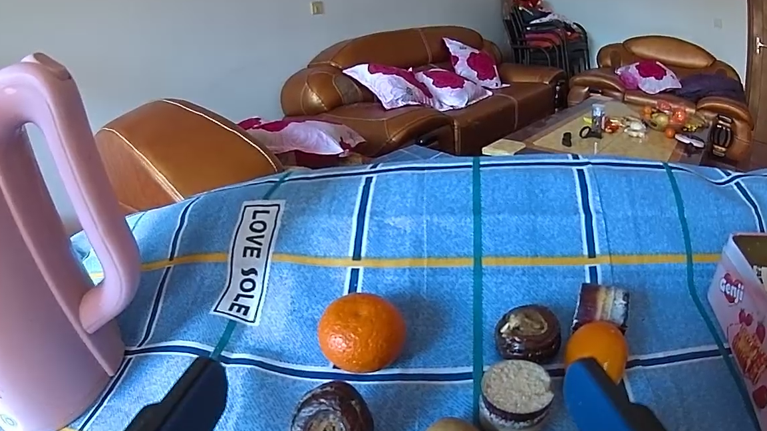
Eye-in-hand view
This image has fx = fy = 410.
> Would taping a card over the right half of the image leave the tall pink kettle mostly uncovered?
A: no
B: yes
B: yes
> From the viewpoint of someone standing in front of the camera but facing toward the lens, on which side, right or left, does the tall pink kettle sit relative to the dark brown fruit at (333,418)?
A: right
B: left
A: right
> Picture a shutter sliding up over the image from the bottom. Which gets covered first: the tall pink kettle or the dark brown fruit at (333,418)?
A: the dark brown fruit
B: the tall pink kettle
A: the dark brown fruit
